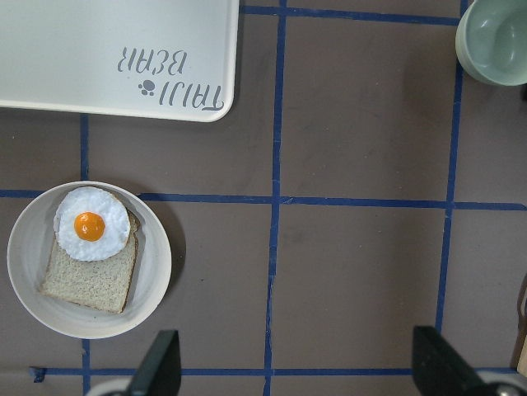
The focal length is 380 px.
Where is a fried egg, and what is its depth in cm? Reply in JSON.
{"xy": [90, 222], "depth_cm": 46.1}
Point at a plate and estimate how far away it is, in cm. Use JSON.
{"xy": [72, 319], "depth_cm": 49.2}
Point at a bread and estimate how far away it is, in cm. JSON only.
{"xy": [97, 285], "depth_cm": 48.4}
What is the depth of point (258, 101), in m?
0.490
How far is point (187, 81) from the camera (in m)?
0.480
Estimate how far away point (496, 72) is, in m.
0.485
